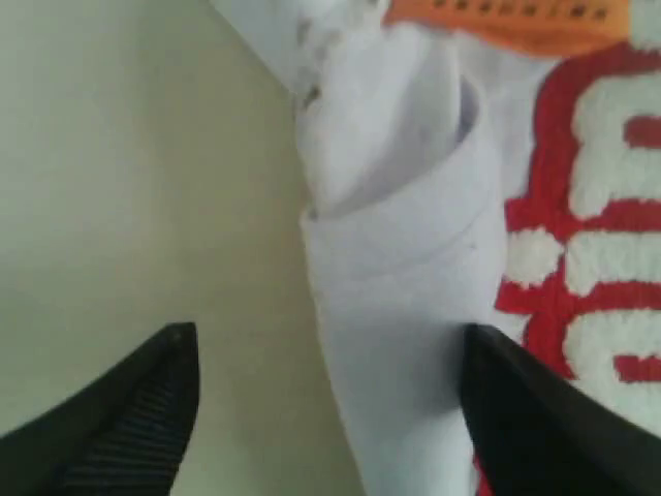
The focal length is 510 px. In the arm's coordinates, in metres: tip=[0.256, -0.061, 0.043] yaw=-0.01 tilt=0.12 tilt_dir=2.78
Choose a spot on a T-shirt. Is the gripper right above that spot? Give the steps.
T-shirt: pixel (404, 269)
Where the gripper would land: (336, 354)
Offset right in the image: about 0.015 m
Offset up in the image: about 0.022 m
Image right, in the arm's axes = (cos(yaw), sin(yaw)) = (cos(-0.01), sin(-0.01)) = (1.000, -0.010)
Image up, in the arm's axes = (-sin(yaw), cos(yaw)) = (0.010, 1.000)
Move = offset right * image right + offset up * image up = 0.015 * (1.000, -0.010) + 0.022 * (0.010, 1.000) = (0.015, 0.022) m
New position = tip + move = (0.256, -0.061) + (0.015, 0.022) = (0.271, -0.039) m
Length of the move = sqrt(0.015^2 + 0.022^2) = 0.027 m
Lined up (within 0.02 m)? 0.027 >= 0.02, so no
